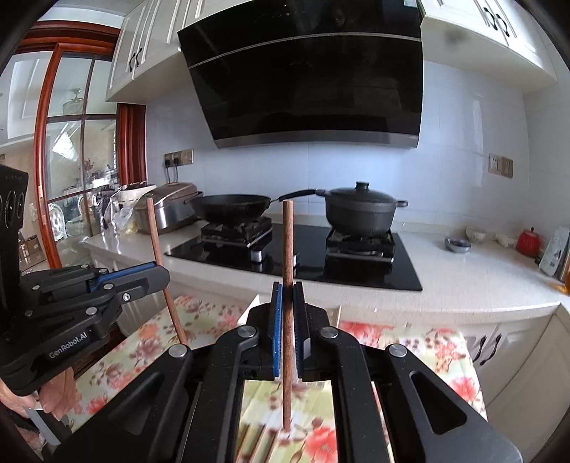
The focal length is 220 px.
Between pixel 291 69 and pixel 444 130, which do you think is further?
pixel 444 130

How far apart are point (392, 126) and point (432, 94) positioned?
338 mm

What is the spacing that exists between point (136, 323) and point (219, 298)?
764 millimetres

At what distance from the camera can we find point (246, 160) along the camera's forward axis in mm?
1050

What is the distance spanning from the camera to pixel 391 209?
1.916ft

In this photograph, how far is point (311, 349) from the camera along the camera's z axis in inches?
2.93

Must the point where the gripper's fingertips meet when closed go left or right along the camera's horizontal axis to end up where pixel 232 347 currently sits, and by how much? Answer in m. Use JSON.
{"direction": "left", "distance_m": 0.020}

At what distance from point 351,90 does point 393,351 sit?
2.686ft

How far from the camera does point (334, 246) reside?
25.42 inches

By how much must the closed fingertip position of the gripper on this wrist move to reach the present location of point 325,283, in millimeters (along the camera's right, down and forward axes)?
(93, 78, 384)

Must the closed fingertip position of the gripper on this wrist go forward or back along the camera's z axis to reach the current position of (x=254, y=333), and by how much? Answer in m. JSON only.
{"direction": "back", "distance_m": 0.051}

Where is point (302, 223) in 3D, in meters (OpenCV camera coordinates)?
(0.074, -0.057, 1.027)

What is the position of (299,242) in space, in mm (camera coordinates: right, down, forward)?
(46, 25, 774)

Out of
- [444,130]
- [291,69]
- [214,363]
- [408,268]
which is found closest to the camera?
[214,363]

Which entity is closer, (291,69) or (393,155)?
(291,69)

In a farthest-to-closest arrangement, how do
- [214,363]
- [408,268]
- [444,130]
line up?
[444,130] > [408,268] > [214,363]

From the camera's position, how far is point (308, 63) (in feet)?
1.95

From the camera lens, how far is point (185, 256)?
2.193 feet

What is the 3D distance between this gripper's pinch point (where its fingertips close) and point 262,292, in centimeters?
37.6

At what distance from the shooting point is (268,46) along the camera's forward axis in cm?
56.5

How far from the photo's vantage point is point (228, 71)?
66.8cm

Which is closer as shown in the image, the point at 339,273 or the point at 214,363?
the point at 214,363

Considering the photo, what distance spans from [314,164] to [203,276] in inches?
26.90

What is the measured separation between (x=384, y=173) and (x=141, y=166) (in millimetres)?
1519

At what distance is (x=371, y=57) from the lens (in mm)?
513

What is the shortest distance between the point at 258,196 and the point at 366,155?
498 millimetres

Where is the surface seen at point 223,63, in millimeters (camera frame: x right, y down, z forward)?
(-245, -672, 641)
